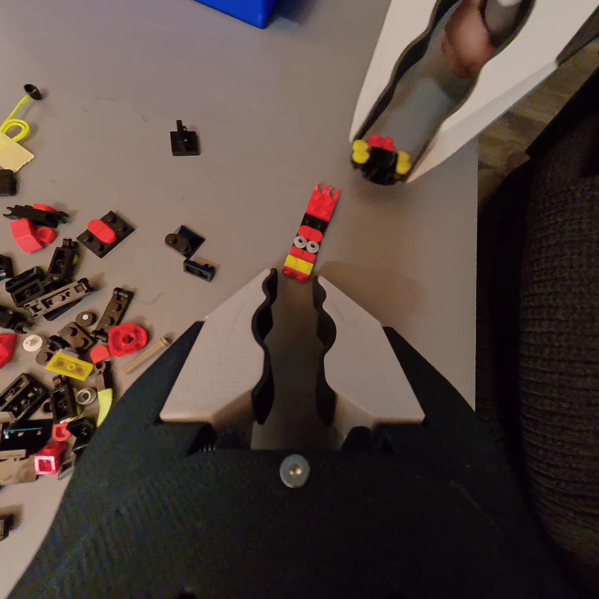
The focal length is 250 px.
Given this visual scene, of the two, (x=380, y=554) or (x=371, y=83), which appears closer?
(x=380, y=554)

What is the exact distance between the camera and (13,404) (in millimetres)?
118

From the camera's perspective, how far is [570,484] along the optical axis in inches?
4.79

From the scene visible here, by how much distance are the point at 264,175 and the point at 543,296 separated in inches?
7.10

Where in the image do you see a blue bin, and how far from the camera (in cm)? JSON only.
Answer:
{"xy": [246, 9], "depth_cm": 18.5}

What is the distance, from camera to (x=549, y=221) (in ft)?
0.48

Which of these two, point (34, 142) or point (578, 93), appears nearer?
point (34, 142)

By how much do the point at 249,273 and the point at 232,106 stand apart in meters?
0.12

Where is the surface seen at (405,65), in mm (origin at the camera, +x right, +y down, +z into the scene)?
(52, -115, 123)

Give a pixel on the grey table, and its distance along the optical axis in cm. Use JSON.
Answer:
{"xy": [259, 114], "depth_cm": 17.9}

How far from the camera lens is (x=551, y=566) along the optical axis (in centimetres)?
4.3

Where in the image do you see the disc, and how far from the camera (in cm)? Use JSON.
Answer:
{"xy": [128, 339], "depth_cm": 13.1}

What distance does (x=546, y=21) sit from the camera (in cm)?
9.9

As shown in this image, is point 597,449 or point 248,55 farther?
point 248,55

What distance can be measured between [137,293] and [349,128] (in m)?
0.18

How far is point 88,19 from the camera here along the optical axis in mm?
173

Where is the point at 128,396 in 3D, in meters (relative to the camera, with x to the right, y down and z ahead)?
(-0.047, 0.026, 0.068)

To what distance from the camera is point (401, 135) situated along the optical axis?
0.20 metres

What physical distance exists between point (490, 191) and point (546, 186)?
0.180ft

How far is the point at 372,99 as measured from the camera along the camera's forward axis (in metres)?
0.13
